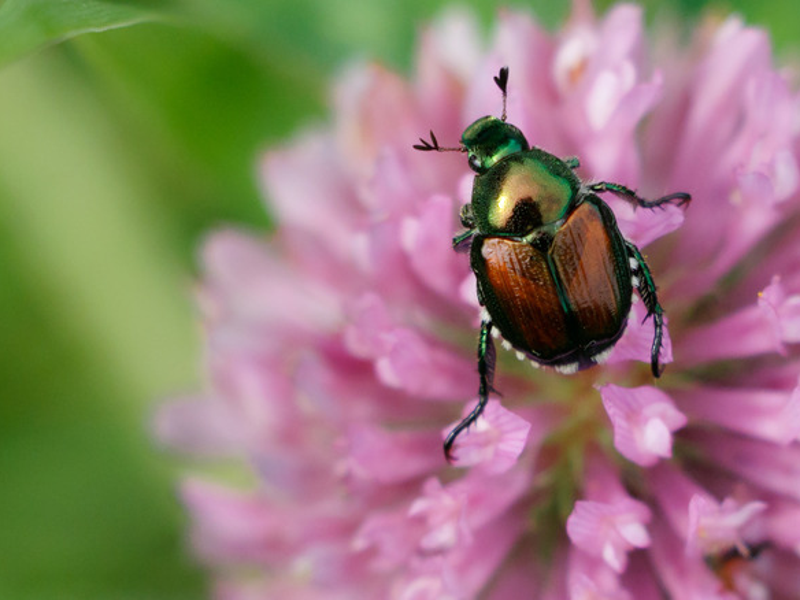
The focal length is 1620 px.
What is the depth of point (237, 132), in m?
0.091
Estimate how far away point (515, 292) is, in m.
0.065
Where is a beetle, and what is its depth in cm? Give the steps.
Location: (545, 256)
Endpoints: (493, 78), (581, 369)
Span in pixels = √((581 - 493)² + (369 - 78)²) = 304 px
True span ≈ 1.2 cm
Distance = focal length × true span / span in pixels = 1620 × 1.2 / 304 = 6.4 cm
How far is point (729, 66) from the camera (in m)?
0.073
